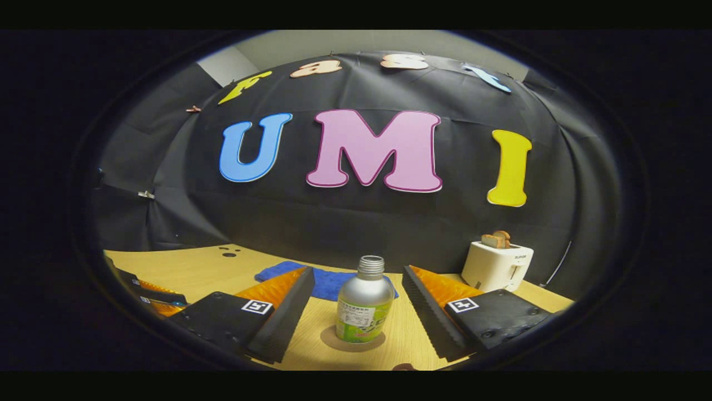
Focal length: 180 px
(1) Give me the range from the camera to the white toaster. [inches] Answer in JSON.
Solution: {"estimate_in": 11.1}
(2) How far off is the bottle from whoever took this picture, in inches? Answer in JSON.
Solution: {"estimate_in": 6.6}
